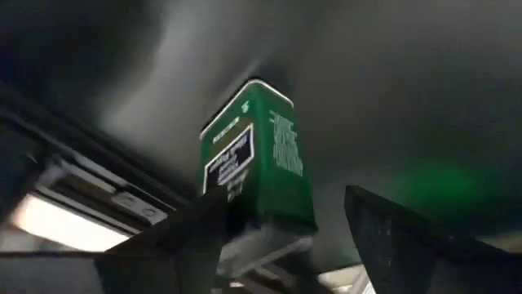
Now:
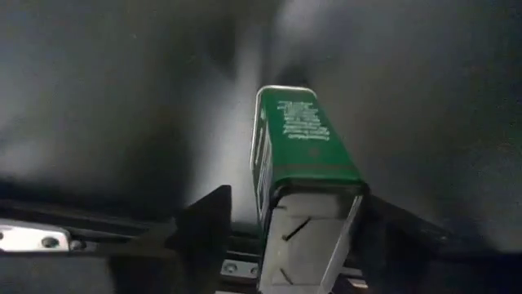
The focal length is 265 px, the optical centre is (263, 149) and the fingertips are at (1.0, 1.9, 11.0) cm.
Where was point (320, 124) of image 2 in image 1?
[297, 155]
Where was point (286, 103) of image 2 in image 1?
[275, 115]
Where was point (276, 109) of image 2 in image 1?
[268, 122]
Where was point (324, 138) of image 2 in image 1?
[299, 174]
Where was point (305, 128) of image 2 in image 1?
[288, 157]
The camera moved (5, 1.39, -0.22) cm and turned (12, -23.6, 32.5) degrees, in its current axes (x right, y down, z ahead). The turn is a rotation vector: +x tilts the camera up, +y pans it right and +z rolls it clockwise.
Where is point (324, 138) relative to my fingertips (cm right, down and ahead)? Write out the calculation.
Same point in image 1: (299, 174)
Lens distortion: small
With the camera's turn undone = (299, 174) rotated by (-12, 23.6, -32.5) degrees = (450, 175)
Shift in x = 450 - 324 = 126 px
Pixels from centre = 450 - 263 = 187 px
Depth = (focal length × move right - pixels from centre × move ahead) / shift = (265 × 5 - 187 × (-0.22)) / 126 = (1325 - (-41.14)) / 126 = 1366.14 / 126 = 10.8 cm
Right of the camera = (x - centre x) × depth / focal length = (324 - 263) × 10.8 / 265 = 2.5 cm
Down from the camera = (y - centre y) × depth / focal length = (138 - 149) × 10.8 / 265 = -0.4 cm
From the fingertips = (right, down, depth) - fingertips = (2.5, -0.4, 10.8) - (1.0, 1.9, 11.0) = (1.5, -2.3, -0.2) cm
Between the fingers? no
